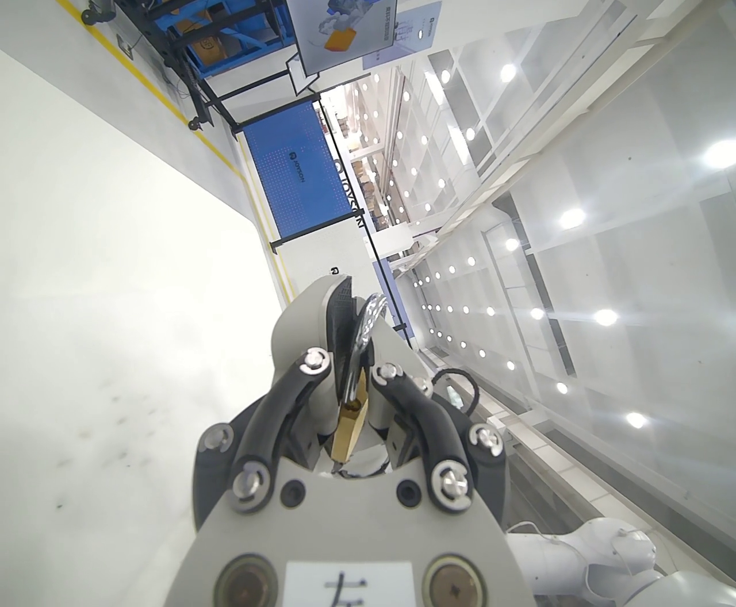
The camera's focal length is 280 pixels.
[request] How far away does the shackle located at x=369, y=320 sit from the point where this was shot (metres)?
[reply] 0.118
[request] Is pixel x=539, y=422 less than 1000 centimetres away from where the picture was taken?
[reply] yes
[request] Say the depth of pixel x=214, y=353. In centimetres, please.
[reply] 34.3
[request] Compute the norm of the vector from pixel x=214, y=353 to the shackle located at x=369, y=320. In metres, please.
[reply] 0.297
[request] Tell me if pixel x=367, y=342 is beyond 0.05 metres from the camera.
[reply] yes
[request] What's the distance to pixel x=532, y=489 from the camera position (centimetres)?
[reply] 456.6
